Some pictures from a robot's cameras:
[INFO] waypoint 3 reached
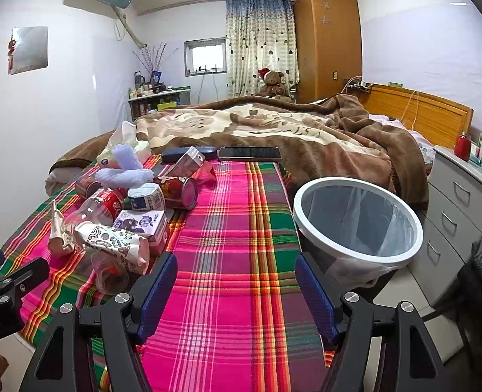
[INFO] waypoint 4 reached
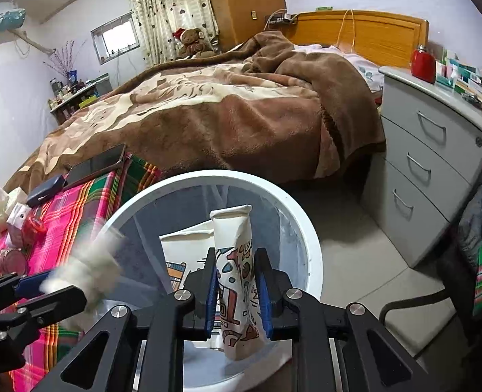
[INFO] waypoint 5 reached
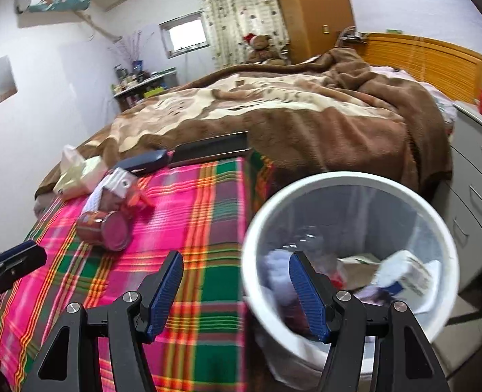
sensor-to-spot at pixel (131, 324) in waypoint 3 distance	0.06 m
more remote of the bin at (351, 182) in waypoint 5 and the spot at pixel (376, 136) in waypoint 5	the spot at pixel (376, 136) in waypoint 5
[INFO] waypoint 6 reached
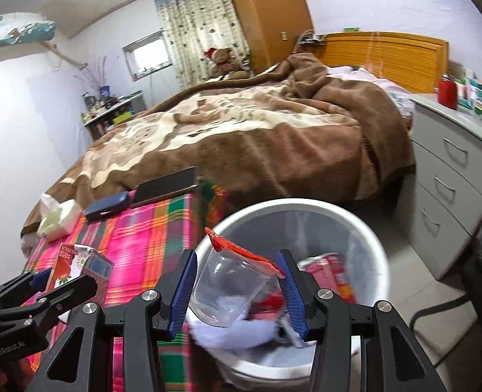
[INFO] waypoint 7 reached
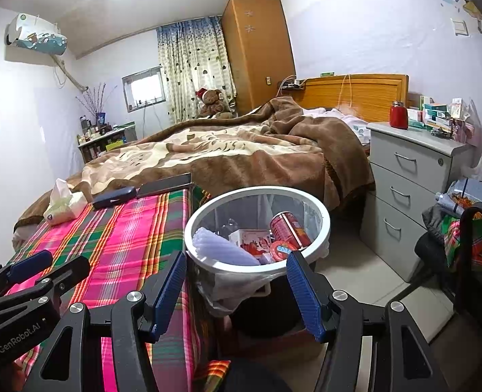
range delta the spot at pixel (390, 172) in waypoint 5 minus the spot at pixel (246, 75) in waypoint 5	-0.78 m
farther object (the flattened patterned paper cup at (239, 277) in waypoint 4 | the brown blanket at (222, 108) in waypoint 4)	the brown blanket
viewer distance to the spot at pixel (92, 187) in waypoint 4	0.29 m
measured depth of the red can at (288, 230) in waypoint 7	0.32 m
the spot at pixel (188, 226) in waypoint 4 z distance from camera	0.28 m
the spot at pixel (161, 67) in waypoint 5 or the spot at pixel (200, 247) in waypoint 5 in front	the spot at pixel (200, 247) in waypoint 5
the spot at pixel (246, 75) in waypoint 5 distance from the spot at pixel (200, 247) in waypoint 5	1.40 m
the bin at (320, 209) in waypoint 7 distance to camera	0.33 m
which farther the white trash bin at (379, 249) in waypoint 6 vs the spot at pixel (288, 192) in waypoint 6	the spot at pixel (288, 192) in waypoint 6
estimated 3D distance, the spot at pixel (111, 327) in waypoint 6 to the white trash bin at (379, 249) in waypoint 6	0.26 m
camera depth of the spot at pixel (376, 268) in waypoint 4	0.58 m
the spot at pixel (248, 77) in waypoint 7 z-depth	1.86 m
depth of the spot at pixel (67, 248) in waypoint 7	0.34 m
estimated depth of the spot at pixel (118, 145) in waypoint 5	0.69 m
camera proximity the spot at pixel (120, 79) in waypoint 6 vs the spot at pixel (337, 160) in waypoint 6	the spot at pixel (337, 160) in waypoint 6
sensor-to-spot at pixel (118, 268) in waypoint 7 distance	0.27 m
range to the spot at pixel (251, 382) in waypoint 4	0.09 m
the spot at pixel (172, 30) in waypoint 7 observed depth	2.01 m
